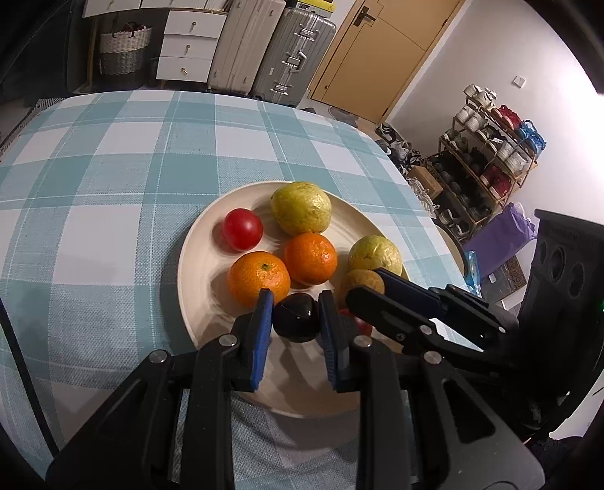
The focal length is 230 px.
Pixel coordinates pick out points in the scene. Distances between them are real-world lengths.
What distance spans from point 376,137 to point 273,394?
2499mm

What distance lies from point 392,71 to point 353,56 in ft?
1.689

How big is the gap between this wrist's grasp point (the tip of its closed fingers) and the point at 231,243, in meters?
0.089

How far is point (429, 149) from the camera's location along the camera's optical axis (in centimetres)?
205.1

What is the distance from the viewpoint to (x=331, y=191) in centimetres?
33.0

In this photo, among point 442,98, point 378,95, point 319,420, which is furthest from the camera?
point 378,95

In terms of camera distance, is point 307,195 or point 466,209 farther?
point 466,209

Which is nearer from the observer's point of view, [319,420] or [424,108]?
[319,420]

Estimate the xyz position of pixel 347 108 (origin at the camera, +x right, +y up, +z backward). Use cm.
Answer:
(58.9, 147.9, -232.6)

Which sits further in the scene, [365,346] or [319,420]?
[319,420]

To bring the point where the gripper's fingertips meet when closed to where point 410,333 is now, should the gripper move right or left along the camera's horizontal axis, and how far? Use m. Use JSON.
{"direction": "right", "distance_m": 0.055}

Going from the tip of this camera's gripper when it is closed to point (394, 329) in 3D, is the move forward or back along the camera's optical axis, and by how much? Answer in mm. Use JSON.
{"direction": "back", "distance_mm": 28}

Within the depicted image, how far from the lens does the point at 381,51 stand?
1701 millimetres

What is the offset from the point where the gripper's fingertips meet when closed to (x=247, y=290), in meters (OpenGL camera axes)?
(-0.034, -0.004, -0.030)

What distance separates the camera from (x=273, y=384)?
0.466 ft

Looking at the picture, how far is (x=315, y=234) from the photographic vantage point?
0.209 metres

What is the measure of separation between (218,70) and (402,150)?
5.856 feet

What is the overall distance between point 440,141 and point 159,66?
2335 mm

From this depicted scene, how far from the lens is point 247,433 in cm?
12.4

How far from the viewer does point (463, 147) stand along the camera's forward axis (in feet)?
4.850

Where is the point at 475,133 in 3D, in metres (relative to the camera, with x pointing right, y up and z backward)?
(1.426, 0.827, -1.292)

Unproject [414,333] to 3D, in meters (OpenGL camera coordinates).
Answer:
(0.057, -0.046, -0.094)

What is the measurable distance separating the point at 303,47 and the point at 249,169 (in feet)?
4.957

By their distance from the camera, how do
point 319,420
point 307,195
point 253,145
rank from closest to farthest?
point 319,420 < point 307,195 < point 253,145

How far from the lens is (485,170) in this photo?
1.312m

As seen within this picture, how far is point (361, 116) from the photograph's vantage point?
7.989 feet

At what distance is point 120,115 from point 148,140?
110mm
